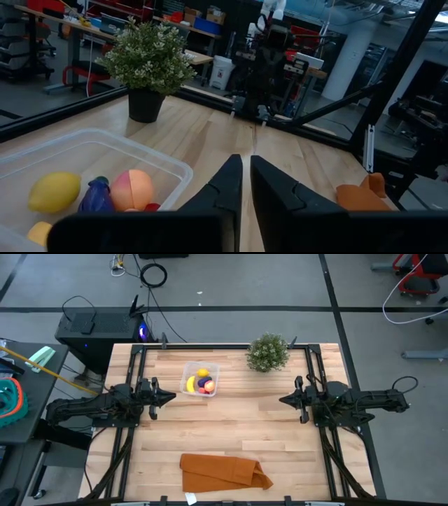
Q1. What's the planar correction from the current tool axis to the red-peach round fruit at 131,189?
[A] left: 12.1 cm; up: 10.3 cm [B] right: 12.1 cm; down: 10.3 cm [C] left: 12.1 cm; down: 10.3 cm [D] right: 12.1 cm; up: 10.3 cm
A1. C

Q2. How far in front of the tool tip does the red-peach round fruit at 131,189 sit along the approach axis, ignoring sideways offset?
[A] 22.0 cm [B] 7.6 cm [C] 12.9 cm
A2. C

